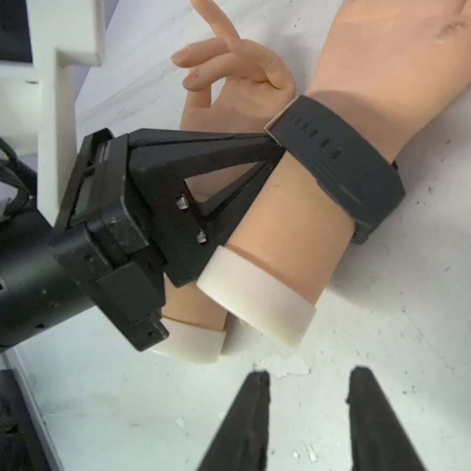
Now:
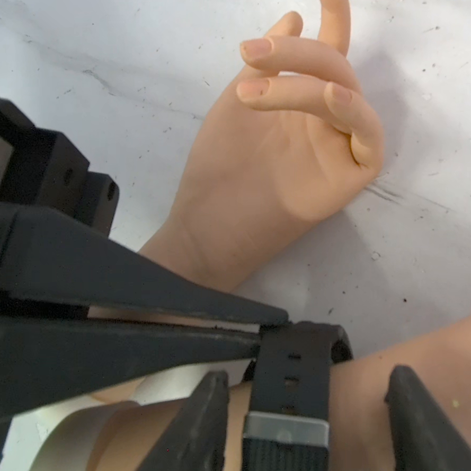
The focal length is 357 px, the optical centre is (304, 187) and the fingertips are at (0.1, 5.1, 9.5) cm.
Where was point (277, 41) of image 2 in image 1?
[191, 50]
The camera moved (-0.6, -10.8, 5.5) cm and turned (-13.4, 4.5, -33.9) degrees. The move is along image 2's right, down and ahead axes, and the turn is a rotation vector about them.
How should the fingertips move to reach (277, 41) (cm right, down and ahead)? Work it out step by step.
In image 1: (191, 50)
Lens distortion: small
Corrected for the turn = (191, 50) rotated by (13.4, -4.5, 33.9) degrees = (282, -116)
Shift in y = -116 - 41 = -157 px
Pixels from centre = -116 - 187 = -303 px
Depth = (focal length * move down - pixels from centre * move ahead) / shift = (357 * (-10.8) - (-303) * 5.5) / (-157) = (-3855.6 - (-1666.5)) / (-157) = -2189.1 / (-157) = 13.9 cm
Right of the camera: about -1.0 cm
Down from the camera: about -5.3 cm
From the fingertips = (right, down, depth) - fingertips = (-1.0, -5.3, 13.9) - (0.1, 5.1, 9.5) = (-1.1, -10.4, 4.4) cm
Would closing now pinch that exact spot? no
